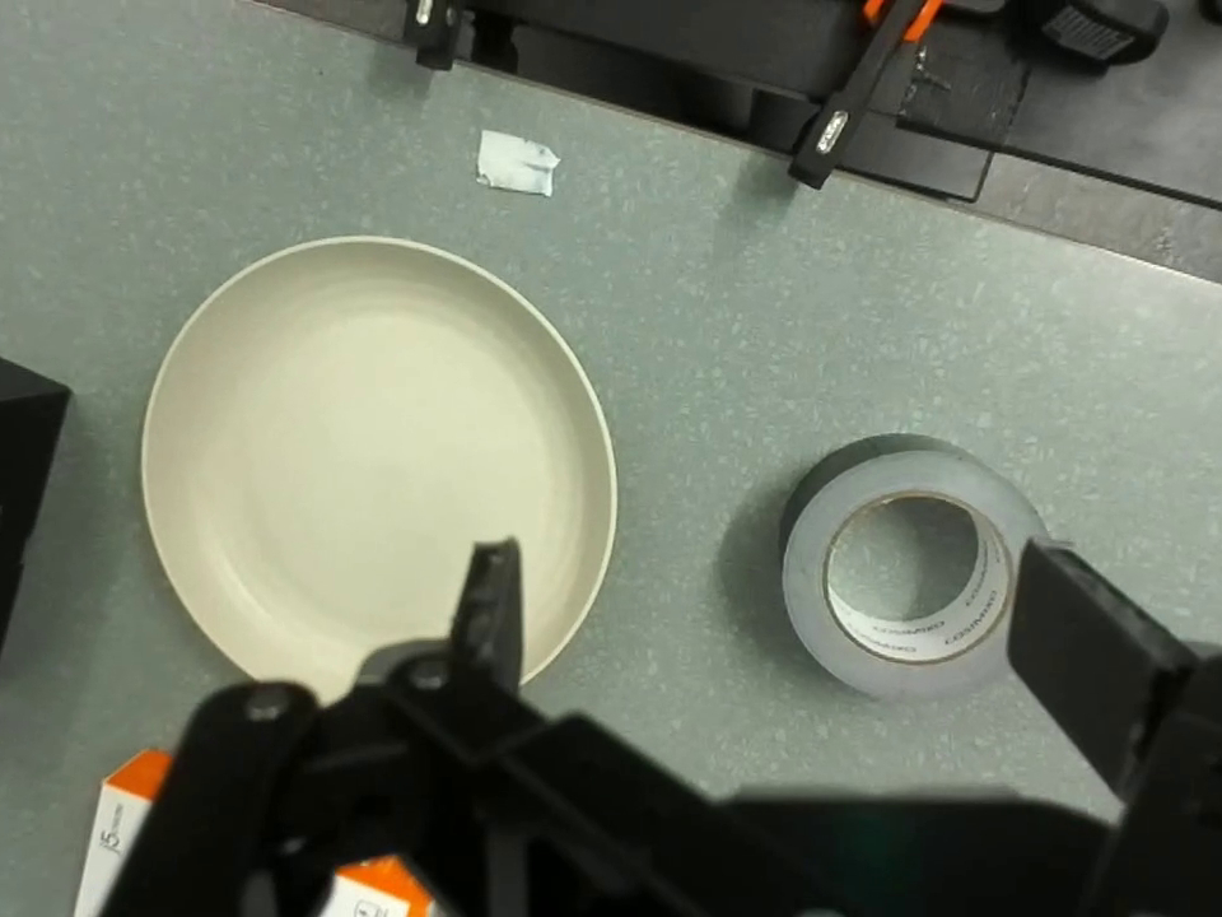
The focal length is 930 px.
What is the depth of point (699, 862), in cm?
7.8
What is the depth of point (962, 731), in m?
0.479
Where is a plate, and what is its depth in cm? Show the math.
Location: (378, 424)
Edge pixels: (351, 238), (398, 641)
Size in pixels = √((398 − 351)² + (641 − 238)²) = 406 px
True size ≈ 21.8 cm
Depth = focal length × true size / size in pixels = 930 × 21.8 / 406 = 49.9 cm
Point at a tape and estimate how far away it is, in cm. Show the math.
Location: (927, 653)
Edge pixels: (866, 692), (937, 441)
Size in pixels = √((937 − 866)² + (692 − 441)²) = 261 px
True size ≈ 11.9 cm
Depth = focal length × true size / size in pixels = 930 × 11.9 / 261 = 42.4 cm
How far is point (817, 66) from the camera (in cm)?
43.1
